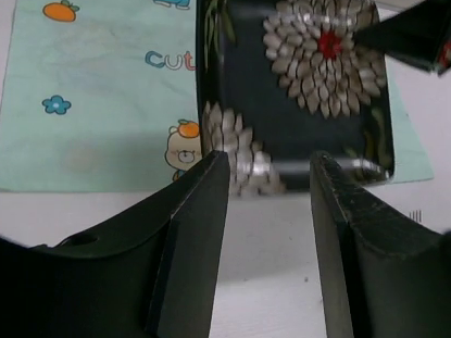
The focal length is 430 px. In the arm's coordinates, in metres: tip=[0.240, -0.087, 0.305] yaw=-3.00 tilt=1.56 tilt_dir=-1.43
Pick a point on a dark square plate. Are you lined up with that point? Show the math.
Dark square plate: pixel (286, 88)
Where the gripper would land if lowered straight down: (133, 326)
Gap right in the image ≈ 0.074 m
Gap up in the image ≈ 0.172 m
Image right, in the arm's axes = (cos(yaw), sin(yaw)) = (cos(-3.00), sin(-3.00)) = (-0.990, -0.141)
Image up, in the arm's axes = (-sin(yaw), cos(yaw)) = (0.141, -0.990)
Move = gap right × image right + gap up × image up = 0.074 × (-0.990, -0.141) + 0.172 × (0.141, -0.990) = (-0.049, -0.181) m
Target = tip + move = (0.240, -0.087) + (-0.049, -0.181) = (0.191, -0.268) m
Length of the move = √((-0.049)² + (-0.181)²) = 0.188 m
Lined up (within 0.02 m)? 0.188 ≥ 0.02, so no
